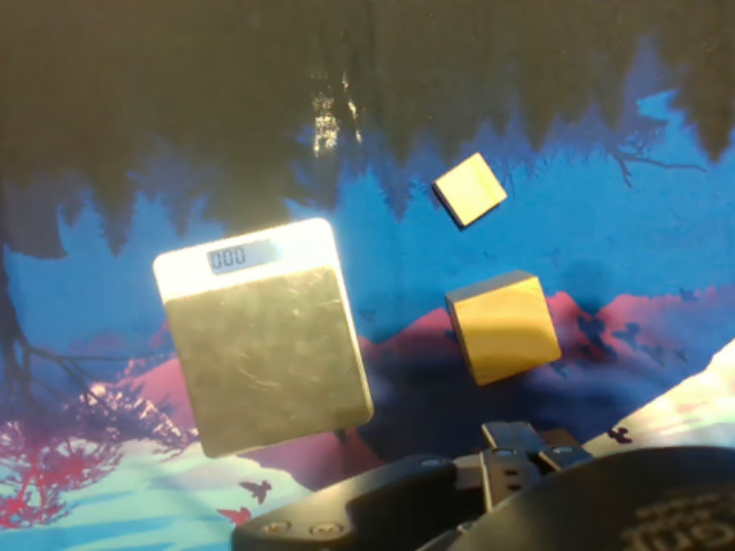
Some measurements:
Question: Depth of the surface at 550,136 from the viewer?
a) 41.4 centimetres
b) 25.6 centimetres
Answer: a)

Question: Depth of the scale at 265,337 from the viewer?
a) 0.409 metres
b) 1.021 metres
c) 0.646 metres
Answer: a)

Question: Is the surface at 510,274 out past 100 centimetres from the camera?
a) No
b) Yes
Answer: a)

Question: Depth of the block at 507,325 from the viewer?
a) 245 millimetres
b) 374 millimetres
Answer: b)

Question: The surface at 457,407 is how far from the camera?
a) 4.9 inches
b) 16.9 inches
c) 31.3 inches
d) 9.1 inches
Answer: b)

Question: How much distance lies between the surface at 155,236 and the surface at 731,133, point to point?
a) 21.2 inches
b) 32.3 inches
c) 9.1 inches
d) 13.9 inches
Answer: d)

